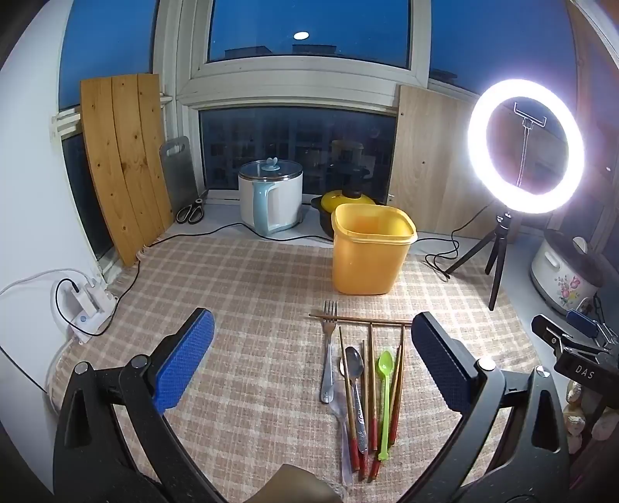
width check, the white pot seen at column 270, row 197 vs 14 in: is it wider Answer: No
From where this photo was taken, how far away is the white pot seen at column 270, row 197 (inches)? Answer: 21.9
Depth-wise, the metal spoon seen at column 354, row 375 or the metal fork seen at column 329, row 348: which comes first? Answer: metal spoon
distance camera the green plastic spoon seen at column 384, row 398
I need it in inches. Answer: 11.3
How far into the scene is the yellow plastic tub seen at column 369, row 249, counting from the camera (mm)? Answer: 368
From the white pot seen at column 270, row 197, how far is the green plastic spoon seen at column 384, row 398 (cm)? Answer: 48.0
